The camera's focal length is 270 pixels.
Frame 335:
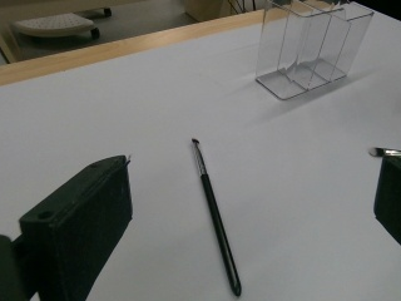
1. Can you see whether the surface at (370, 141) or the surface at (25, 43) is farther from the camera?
the surface at (25, 43)
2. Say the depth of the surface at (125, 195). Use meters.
0.088 meters
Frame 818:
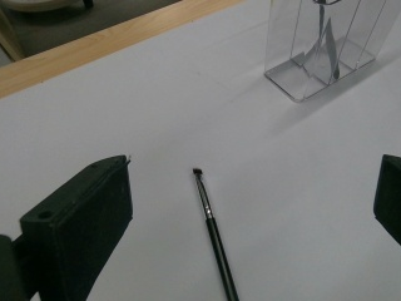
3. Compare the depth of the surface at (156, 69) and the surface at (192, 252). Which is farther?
the surface at (156, 69)
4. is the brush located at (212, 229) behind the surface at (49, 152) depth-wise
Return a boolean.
false
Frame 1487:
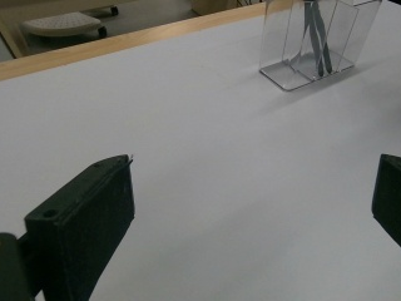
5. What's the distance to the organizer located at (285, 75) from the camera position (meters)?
0.306 meters
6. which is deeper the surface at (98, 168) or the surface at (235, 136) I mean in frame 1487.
the surface at (235, 136)
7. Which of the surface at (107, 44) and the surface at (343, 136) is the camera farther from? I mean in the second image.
the surface at (107, 44)
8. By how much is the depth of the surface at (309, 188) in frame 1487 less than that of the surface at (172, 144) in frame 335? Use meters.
0.056 meters
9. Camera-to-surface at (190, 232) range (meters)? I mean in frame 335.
0.213 meters
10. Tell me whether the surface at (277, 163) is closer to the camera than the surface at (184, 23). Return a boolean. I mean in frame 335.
true
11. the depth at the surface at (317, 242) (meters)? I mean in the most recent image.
0.190 meters
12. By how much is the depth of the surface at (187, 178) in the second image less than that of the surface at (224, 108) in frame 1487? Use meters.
0.064 meters
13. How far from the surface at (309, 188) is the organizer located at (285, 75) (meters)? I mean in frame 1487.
0.145 meters
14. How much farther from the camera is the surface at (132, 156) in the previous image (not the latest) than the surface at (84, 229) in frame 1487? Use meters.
0.186 meters
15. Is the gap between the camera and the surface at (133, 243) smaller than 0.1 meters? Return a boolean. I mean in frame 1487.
false
